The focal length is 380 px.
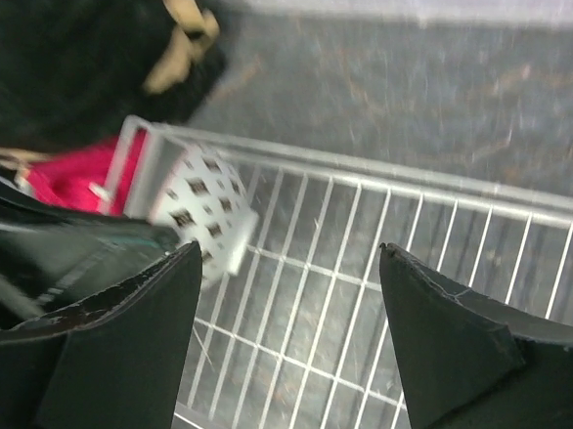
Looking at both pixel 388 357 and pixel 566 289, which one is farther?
pixel 388 357

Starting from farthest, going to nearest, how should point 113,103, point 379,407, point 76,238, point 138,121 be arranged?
point 138,121, point 113,103, point 379,407, point 76,238

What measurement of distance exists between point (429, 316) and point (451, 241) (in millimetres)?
269

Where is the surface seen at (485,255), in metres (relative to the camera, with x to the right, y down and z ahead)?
(0.173, 0.036, 0.328)

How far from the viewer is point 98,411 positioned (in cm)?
7.3

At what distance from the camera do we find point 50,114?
39.3cm

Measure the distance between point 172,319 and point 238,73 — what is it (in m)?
0.40

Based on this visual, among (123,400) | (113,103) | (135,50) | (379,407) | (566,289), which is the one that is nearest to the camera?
(123,400)

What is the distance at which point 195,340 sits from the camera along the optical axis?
433mm

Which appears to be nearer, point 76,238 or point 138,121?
point 76,238

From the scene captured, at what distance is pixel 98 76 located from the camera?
36.8 centimetres

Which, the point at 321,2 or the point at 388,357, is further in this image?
the point at 321,2

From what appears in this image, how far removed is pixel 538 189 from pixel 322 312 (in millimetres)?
223

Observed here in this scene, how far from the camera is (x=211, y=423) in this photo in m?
0.41

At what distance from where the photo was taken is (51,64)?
0.35 m

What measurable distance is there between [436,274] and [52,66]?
0.39m

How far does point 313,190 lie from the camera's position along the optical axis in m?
0.40

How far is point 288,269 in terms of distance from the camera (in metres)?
0.40

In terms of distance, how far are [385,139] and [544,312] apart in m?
0.20

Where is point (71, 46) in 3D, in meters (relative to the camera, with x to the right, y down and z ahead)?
(-0.195, -0.153, 0.346)

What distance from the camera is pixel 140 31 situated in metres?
0.37

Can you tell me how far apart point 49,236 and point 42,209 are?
0.72 inches

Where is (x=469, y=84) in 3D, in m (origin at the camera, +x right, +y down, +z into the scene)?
(0.171, -0.121, 0.349)
